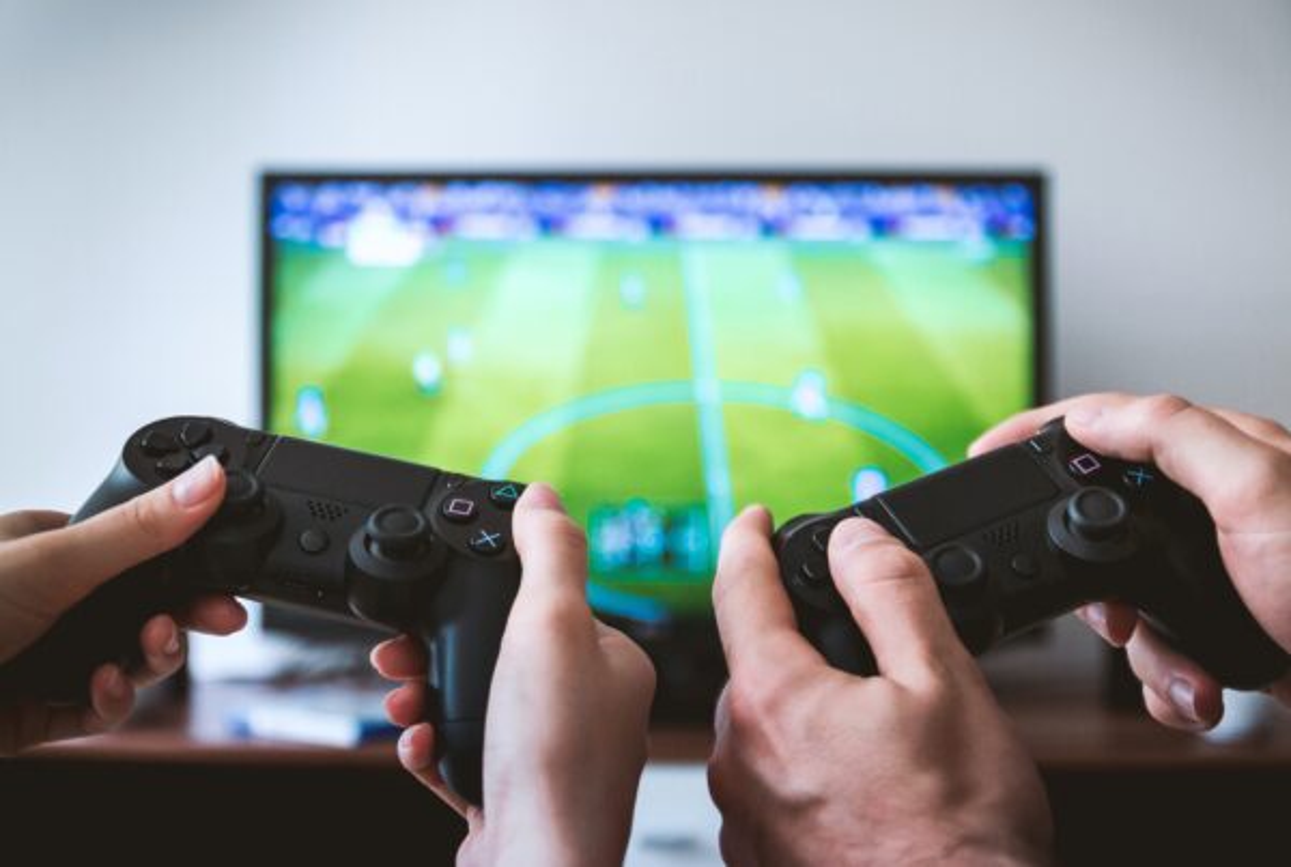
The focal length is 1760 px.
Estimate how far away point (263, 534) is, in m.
0.55
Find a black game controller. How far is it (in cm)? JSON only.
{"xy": [1042, 553], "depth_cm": 55.6}
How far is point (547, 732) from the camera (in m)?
0.48
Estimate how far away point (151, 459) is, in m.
0.58
